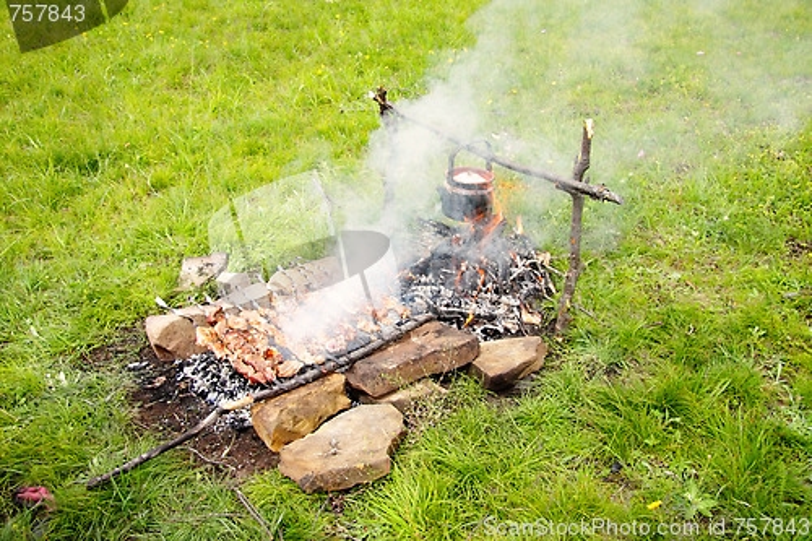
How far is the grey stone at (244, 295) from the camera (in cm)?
379.1
